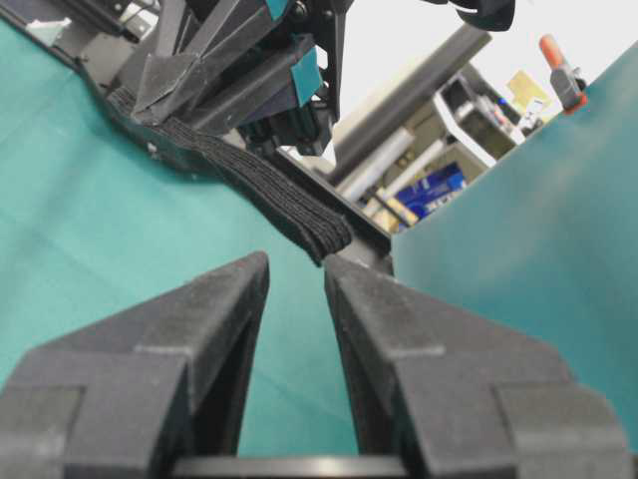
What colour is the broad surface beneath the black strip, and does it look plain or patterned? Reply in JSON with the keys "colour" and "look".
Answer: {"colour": "teal", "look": "plain"}
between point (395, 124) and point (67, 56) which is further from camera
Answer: point (395, 124)
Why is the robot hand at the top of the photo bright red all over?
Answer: It isn't red; the hand is mostly black and grey with some teal parts.
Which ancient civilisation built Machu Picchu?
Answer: Machu Picchu was built by the Inca.
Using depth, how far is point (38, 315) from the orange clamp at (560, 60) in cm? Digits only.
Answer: 73
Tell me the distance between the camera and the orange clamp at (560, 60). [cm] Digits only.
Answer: 85
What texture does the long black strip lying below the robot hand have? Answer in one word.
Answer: Ribbed
